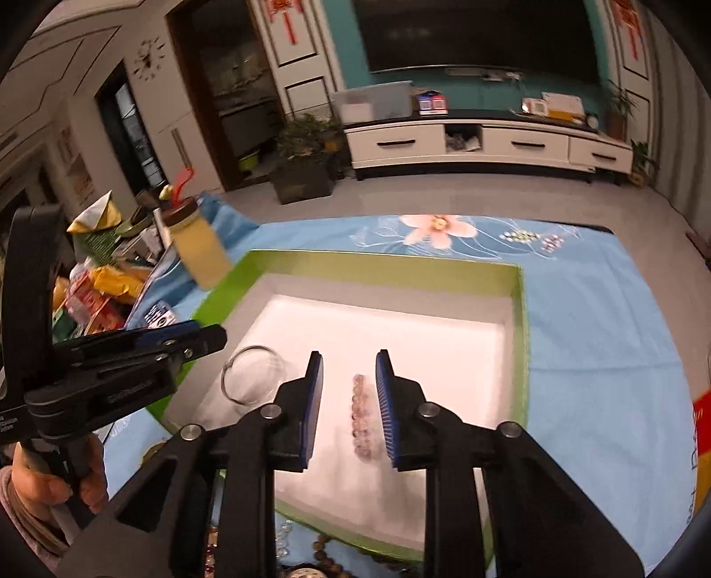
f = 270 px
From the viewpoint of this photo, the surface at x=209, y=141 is 206.7 cm away.
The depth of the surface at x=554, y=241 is 30.1 cm.
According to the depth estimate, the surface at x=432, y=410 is 7.8 cm from the camera.
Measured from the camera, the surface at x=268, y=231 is 47.9 cm away.
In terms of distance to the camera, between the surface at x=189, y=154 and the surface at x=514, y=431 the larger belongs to the surface at x=189, y=154.
